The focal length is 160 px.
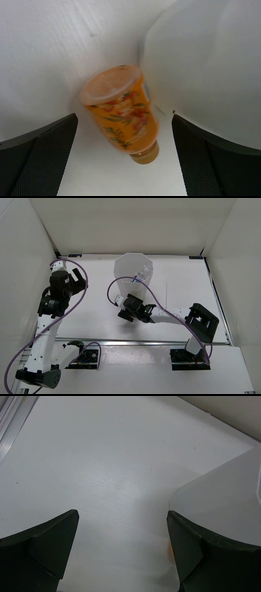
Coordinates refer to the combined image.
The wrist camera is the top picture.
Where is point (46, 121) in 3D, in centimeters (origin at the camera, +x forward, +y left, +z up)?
(17.1, 9.0, -2.3)

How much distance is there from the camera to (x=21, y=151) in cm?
7.7

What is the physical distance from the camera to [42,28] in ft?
0.509

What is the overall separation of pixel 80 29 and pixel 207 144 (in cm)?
16.1

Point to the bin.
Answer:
[203,61]

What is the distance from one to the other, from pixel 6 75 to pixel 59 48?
0.055 meters

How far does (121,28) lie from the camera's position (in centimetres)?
18.9

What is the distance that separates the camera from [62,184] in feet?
0.621

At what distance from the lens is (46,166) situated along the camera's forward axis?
0.327 feet

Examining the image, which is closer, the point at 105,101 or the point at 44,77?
the point at 105,101

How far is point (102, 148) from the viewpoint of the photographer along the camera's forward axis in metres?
0.204

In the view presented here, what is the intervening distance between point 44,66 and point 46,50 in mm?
16

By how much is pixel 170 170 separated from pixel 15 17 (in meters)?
0.282

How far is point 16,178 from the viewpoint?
75mm

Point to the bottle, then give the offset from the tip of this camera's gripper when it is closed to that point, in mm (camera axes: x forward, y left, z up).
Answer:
[122, 111], offset (-18, 0, 8)

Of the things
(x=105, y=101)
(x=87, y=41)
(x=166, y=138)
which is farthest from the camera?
(x=166, y=138)

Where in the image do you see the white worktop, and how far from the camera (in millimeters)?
[49, 49], 161 millimeters

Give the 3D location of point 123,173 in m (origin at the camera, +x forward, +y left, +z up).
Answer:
(0.223, 0.010, -0.102)

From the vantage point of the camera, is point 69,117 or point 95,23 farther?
point 95,23

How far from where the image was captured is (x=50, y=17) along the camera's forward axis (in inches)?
6.16
